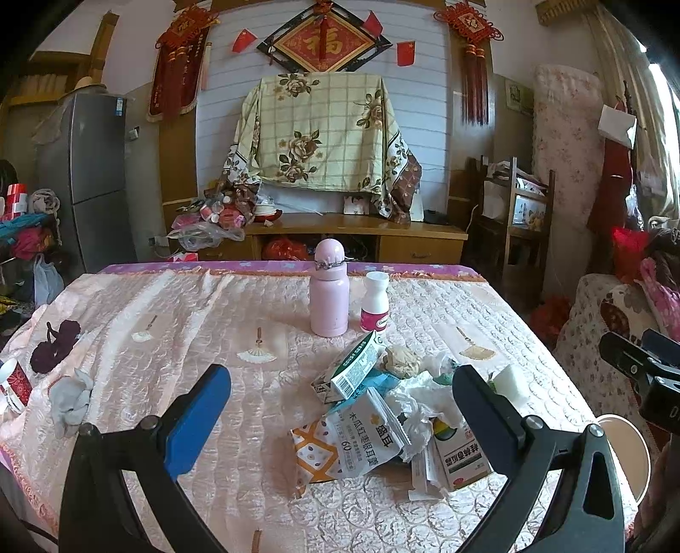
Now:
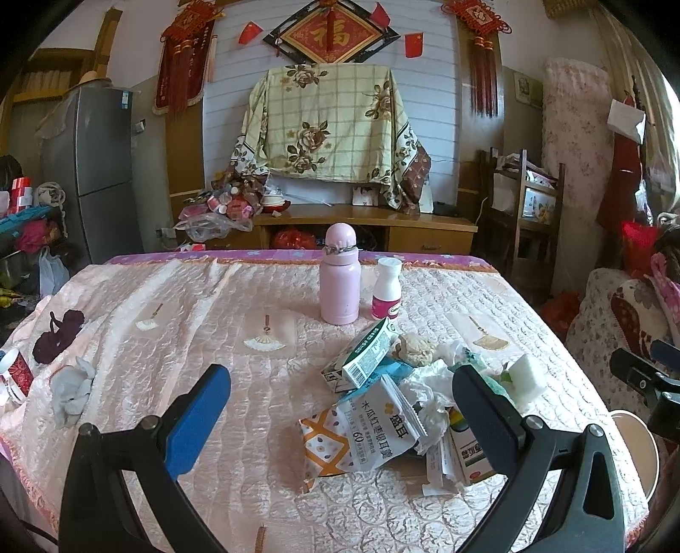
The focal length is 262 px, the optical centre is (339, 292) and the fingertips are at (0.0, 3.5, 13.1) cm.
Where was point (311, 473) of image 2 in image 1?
[303, 480]
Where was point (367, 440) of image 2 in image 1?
[355, 448]
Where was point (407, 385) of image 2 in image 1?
[393, 396]
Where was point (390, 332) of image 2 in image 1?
[377, 345]
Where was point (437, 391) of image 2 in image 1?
[421, 402]
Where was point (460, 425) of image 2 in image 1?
[444, 434]
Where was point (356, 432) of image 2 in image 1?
[345, 441]
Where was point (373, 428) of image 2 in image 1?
[360, 437]
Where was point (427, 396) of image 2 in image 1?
[411, 407]
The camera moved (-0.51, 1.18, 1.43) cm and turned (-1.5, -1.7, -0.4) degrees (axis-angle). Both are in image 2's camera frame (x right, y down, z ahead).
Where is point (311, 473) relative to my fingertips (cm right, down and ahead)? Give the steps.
Match in image 1: (303, 480)
Lens distortion: too large to triangulate
Estimated depth ~ 19.7 cm
Right of the camera ~ -2.6 cm
Down from the camera ~ 16.6 cm
Offset = (right, down, depth) - fingertips = (-2.6, 16.6, 19.7) - (0.0, 3.5, 13.1) = (-2.6, 13.1, 6.6) cm
Between the fingers? no
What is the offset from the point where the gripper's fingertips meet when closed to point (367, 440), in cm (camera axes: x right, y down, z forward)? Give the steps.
Match in image 1: (355, 448)
Lens distortion: too large to triangulate
Estimated depth ~ 21.7 cm
Right of the camera ~ 2.7 cm
Down from the camera ~ 13.9 cm
Offset = (right, down, depth) - fingertips = (2.7, 13.9, 21.7) - (0.0, 3.5, 13.1) = (2.7, 10.4, 8.6) cm
Between the fingers? no
